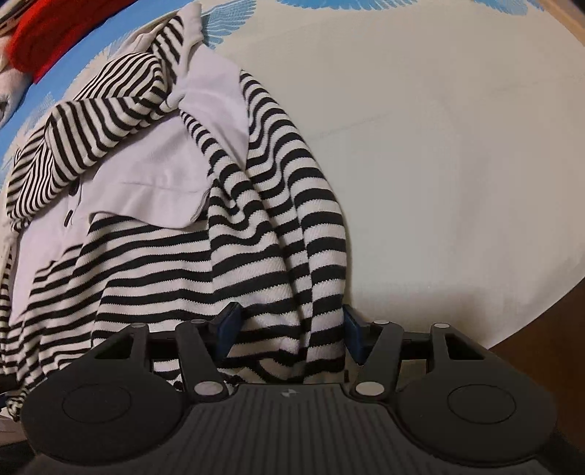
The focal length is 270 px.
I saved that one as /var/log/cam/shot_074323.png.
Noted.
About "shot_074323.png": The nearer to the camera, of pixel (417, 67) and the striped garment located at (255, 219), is the striped garment located at (255, 219).
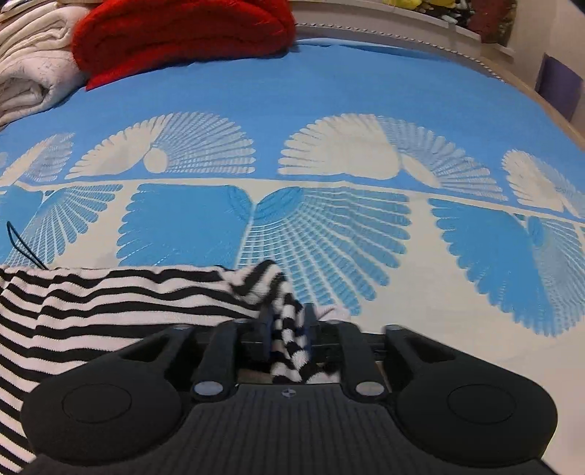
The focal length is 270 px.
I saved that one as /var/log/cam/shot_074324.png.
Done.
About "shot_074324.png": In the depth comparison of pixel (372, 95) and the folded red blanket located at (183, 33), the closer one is pixel (372, 95).
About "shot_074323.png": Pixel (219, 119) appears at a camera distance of 0.215 meters.
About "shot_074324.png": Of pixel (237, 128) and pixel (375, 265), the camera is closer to pixel (375, 265).
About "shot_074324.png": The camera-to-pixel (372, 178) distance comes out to 0.256 meters.
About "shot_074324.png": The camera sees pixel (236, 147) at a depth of 0.289 meters.
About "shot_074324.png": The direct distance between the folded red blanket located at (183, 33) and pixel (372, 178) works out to 0.565 meters.
